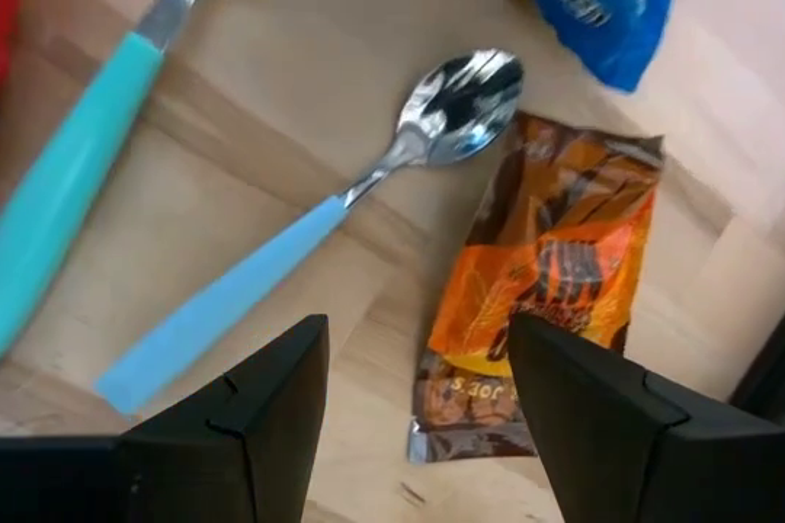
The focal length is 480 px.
Suppose a bug flipped the camera feed horizontally. Would the orange-and-brown snack packet at (547, 292) then show up to the right or left of the blue-handled spoon at (316, 218)?
left
Is the horizontal gap from the orange-and-brown snack packet at (547, 292) to the right edge bigger than half the image width?
no
Slicing the image top to bottom at a point between the teal-handled utensil at (39, 218) and the blue-handled spoon at (316, 218), would the teal-handled utensil at (39, 218) be in the left or right half?
left
